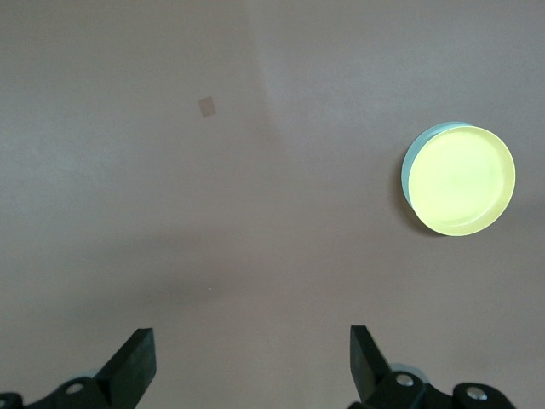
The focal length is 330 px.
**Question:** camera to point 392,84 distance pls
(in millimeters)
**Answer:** 558 mm.

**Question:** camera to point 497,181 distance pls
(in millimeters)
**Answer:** 580 mm.

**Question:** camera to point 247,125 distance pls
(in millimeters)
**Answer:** 558 mm.

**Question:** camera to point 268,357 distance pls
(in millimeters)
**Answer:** 624 mm.

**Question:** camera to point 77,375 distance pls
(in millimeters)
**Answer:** 614 mm.

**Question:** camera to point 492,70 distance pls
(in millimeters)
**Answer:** 561 mm.

